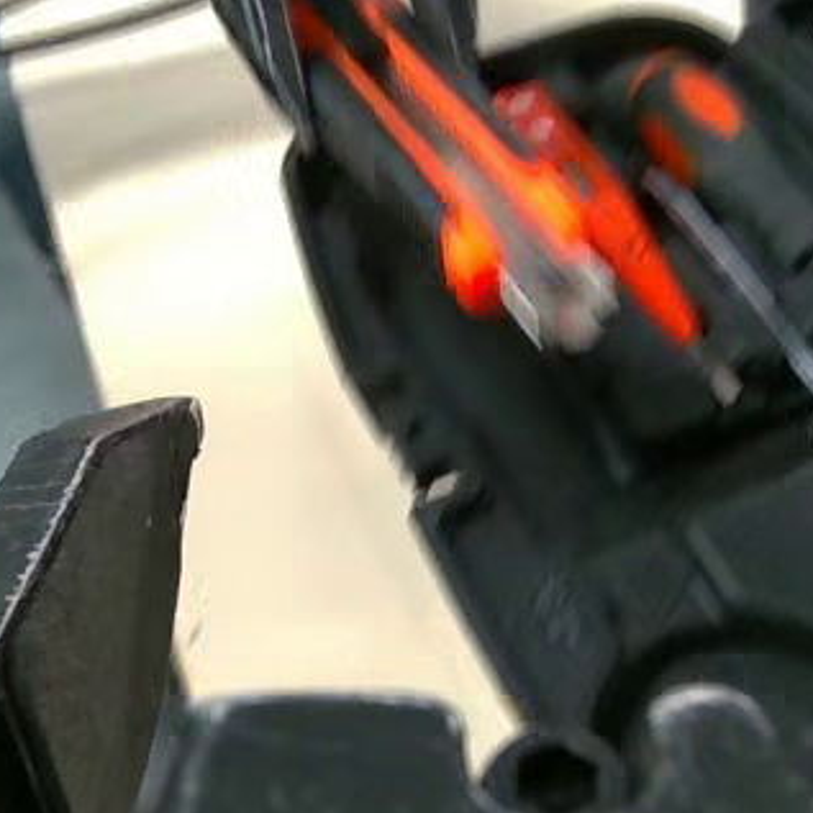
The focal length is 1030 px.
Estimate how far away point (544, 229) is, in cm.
19.6
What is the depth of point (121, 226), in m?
0.31
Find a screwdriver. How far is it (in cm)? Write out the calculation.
Location: (401, 119)
Opposite edges: (398, 205), (496, 119)
Apparent size = sqrt((496 - 398)**2 + (205 - 119)**2) = 130 px
Physical size ~ 2.8 cm
Depth = focal length * physical size / apparent size = 1030 * 2.8 / 130 = 22.2 cm
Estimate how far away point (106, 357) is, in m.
0.28
